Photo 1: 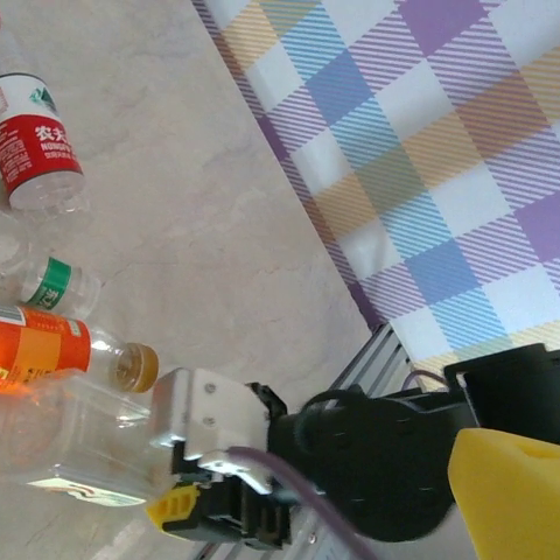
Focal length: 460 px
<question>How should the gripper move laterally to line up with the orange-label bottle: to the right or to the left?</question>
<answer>Left</answer>
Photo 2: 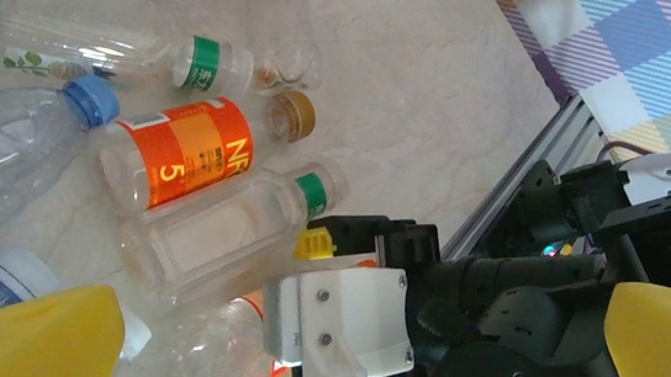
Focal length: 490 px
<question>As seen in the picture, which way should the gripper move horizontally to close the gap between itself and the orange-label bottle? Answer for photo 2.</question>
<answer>Left</answer>
